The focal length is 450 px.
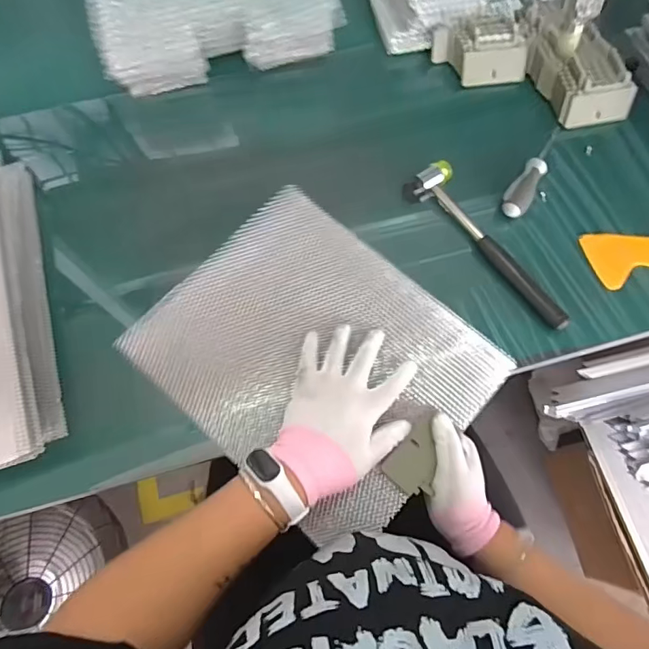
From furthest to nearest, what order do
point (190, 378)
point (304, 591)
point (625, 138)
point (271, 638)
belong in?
point (625, 138) > point (190, 378) > point (304, 591) > point (271, 638)

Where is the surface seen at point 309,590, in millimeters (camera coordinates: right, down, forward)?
(-10, 175, 297)

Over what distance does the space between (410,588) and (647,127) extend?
0.682m

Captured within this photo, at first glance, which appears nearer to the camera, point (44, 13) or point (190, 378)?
point (190, 378)

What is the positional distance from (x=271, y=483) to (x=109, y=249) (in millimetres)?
903

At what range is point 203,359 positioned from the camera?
19.20 inches

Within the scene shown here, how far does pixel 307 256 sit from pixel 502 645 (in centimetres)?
39.7

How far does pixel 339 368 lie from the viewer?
465 millimetres

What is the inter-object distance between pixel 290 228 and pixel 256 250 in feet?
0.156

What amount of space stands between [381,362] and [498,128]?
431 mm

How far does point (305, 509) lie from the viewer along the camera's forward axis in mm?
392

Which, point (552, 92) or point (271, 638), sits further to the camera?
point (552, 92)

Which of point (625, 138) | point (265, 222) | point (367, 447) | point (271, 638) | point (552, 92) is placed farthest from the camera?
point (625, 138)

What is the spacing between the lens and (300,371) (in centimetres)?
46.7

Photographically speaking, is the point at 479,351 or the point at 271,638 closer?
the point at 271,638

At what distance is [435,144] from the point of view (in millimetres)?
742

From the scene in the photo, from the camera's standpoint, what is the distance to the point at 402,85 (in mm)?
707

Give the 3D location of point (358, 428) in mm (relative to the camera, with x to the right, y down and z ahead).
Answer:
(33, 100, 437)

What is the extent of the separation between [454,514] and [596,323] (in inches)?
24.10

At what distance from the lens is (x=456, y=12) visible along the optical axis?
596mm

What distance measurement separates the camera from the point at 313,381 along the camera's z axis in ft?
1.509

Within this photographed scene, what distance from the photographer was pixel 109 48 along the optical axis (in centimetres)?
53.1

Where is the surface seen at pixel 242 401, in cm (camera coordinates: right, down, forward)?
(-8.6, 8.1, 47.6)
